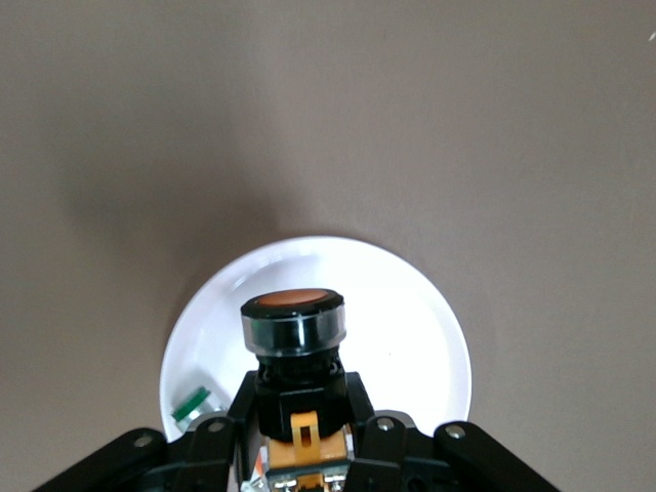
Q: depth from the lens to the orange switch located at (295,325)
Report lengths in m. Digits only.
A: 0.123
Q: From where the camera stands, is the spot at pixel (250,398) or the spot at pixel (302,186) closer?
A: spot at pixel (250,398)
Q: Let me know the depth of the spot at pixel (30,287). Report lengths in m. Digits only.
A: 0.235
